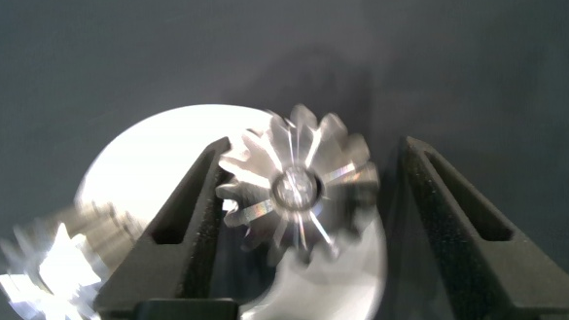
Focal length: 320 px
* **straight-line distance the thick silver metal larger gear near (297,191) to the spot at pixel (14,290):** 4.7 in
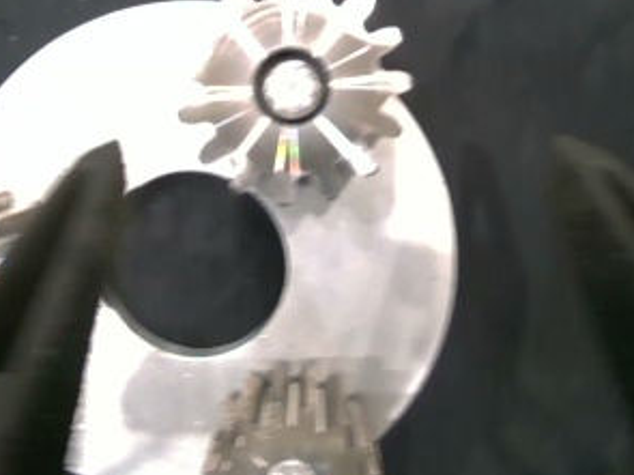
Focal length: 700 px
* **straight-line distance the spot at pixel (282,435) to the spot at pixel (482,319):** 2.6 in
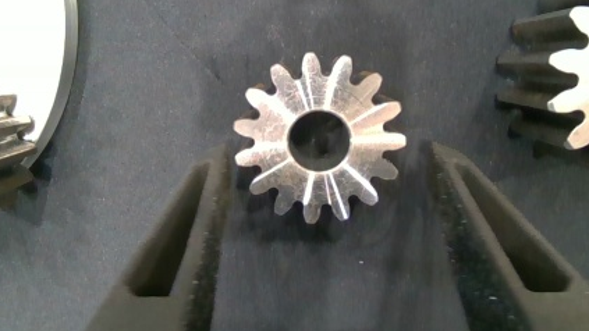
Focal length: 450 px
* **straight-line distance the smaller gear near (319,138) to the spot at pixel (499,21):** 2.3 in
